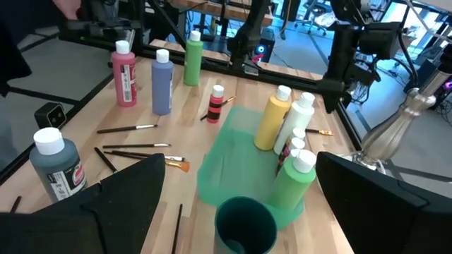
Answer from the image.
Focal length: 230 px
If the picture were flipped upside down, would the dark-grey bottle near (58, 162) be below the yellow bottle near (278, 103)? no
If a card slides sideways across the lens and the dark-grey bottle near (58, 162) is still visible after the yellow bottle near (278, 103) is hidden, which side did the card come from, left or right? right
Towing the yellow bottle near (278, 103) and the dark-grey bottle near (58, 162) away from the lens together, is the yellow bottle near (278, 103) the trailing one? no
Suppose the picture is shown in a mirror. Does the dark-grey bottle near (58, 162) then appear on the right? yes
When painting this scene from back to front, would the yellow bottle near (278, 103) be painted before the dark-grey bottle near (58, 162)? yes
